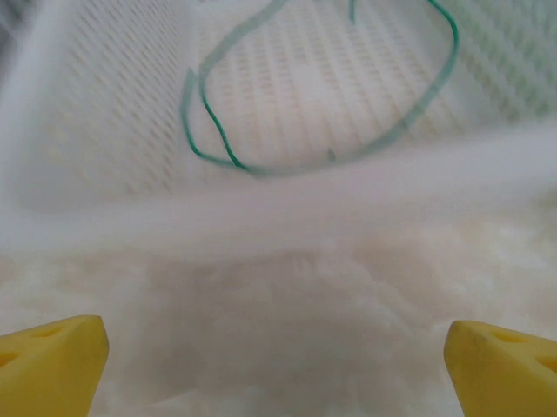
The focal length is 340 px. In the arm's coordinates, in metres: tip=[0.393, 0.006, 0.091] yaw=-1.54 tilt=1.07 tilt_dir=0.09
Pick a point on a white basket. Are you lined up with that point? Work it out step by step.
White basket: at (101, 174)
Spot straight below the gripper: (292, 381)
Gap right in the picture ≈ -0.085 m
Gap up in the picture ≈ 0.080 m
Picture right, in the arm's axes = (cos(yaw), sin(yaw)) = (cos(-1.54), sin(-1.54)) = (0.031, -1.000)
Picture up, in the arm's axes = (-sin(yaw), cos(yaw)) = (1.000, 0.031)
Move = gap right * picture right + gap up * picture up = -0.085 * (0.031, -1.000) + 0.080 * (1.000, 0.031) = (0.077, 0.087) m
Target = tip + move = (0.393, 0.006) + (0.077, 0.087) = (0.470, 0.093) m
Length of the move = sqrt(0.077^2 + 0.087^2) = 0.116 m
Lined up (within 0.02 m)? 0.116 >= 0.02, so no
